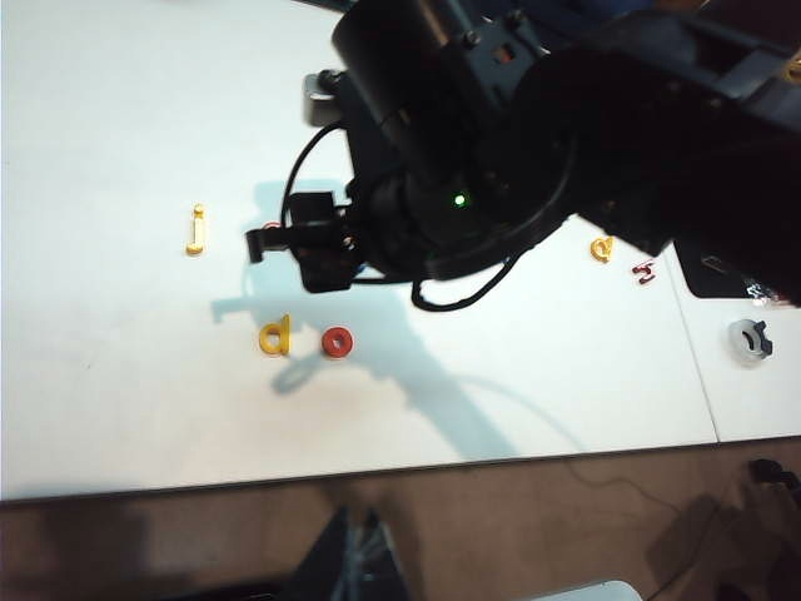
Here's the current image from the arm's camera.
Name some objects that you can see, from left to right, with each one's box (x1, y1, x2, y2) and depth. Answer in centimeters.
- yellow letter d: [259, 314, 290, 356]; 44.8 cm
- red letter o: [322, 327, 354, 358]; 46.4 cm

